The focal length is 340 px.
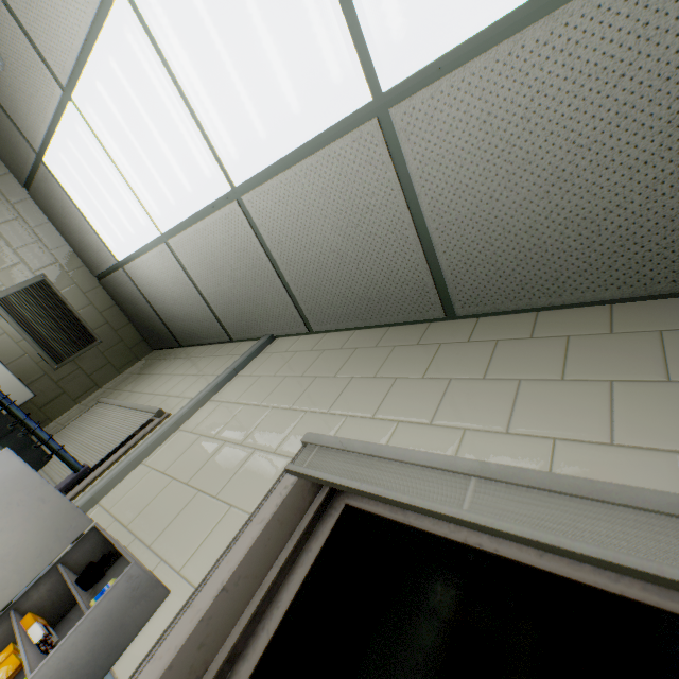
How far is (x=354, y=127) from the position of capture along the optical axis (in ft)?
4.66

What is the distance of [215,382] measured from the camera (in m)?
2.27

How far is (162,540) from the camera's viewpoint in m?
1.29

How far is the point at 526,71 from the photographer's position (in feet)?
3.43

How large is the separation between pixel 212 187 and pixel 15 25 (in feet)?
5.25

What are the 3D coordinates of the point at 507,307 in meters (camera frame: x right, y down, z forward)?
(0.75, -0.15, 1.52)

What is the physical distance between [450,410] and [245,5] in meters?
1.76

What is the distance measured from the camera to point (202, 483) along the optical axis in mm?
1482

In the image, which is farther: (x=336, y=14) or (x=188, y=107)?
(x=188, y=107)

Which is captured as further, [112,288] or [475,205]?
[112,288]

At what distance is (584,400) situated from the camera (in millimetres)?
1011

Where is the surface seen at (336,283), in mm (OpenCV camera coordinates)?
(-15, -323, 1970)

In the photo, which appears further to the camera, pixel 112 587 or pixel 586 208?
pixel 586 208

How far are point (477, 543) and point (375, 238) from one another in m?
1.30

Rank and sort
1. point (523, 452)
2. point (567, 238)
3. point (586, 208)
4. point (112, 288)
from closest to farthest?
1. point (523, 452)
2. point (586, 208)
3. point (567, 238)
4. point (112, 288)

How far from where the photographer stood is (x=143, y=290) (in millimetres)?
3332

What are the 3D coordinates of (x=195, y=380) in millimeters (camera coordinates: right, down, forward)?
(-1116, 317, 2635)

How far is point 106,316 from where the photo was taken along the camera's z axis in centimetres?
385

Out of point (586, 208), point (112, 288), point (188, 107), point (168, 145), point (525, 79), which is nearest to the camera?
point (525, 79)

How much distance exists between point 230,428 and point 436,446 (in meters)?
1.12

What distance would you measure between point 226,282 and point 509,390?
6.78 feet

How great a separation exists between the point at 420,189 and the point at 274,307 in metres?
1.34

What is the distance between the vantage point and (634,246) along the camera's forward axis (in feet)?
3.81
